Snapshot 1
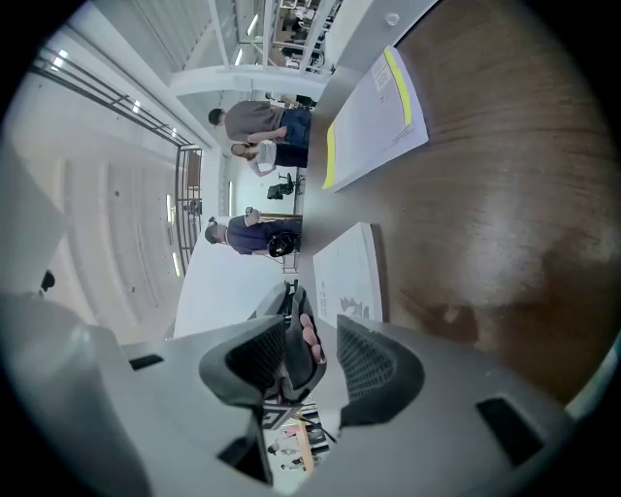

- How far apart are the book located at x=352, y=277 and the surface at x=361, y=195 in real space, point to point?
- Around 15.0 cm
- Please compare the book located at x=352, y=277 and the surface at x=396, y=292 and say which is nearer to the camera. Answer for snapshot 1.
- The surface at x=396, y=292
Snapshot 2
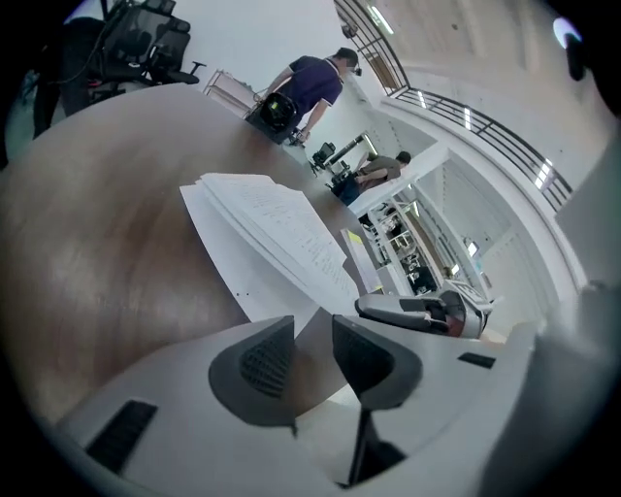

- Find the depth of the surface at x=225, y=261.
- Around 16.5 cm
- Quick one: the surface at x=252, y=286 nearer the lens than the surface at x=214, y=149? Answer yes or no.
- Yes
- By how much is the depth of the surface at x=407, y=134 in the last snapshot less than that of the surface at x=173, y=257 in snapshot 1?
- 87.2 cm
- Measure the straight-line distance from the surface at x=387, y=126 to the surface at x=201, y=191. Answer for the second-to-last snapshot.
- Around 488.3 cm
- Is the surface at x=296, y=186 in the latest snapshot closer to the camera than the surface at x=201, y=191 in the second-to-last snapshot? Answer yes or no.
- Yes
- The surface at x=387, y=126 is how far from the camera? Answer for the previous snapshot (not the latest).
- Around 15.6 cm
